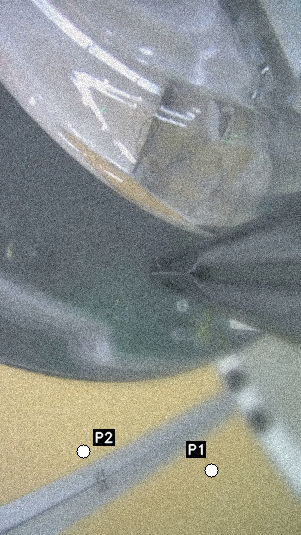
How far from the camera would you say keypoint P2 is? 35.4 cm
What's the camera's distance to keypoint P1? 44.4 cm
